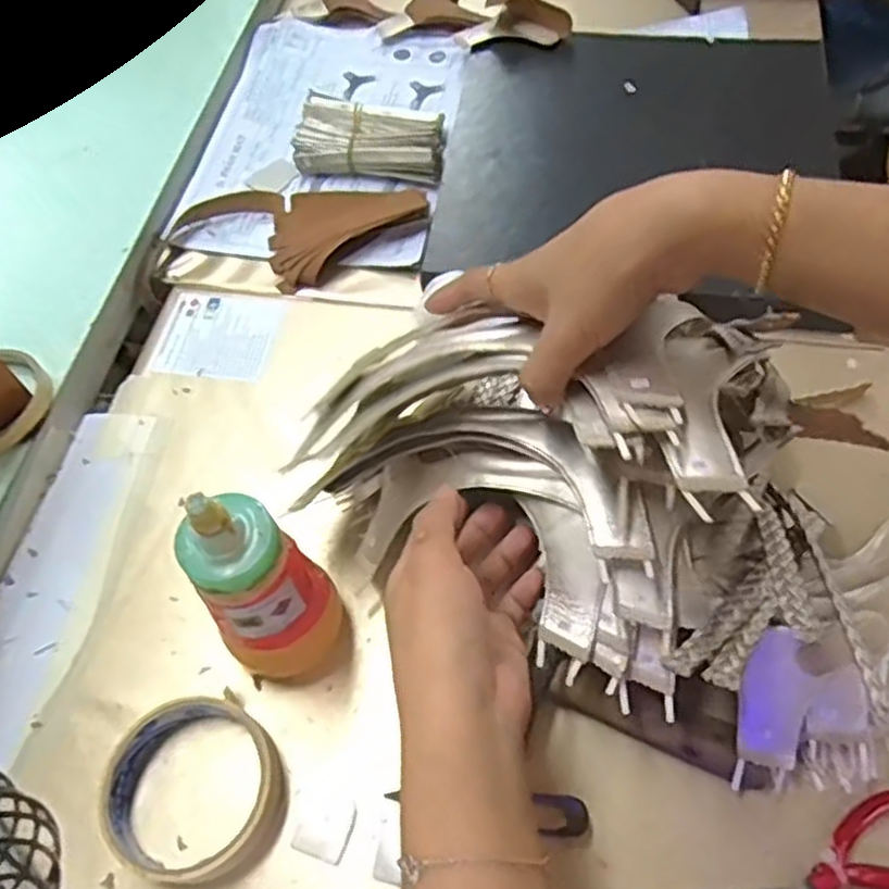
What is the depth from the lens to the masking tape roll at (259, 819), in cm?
40.2
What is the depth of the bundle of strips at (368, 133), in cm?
65.8
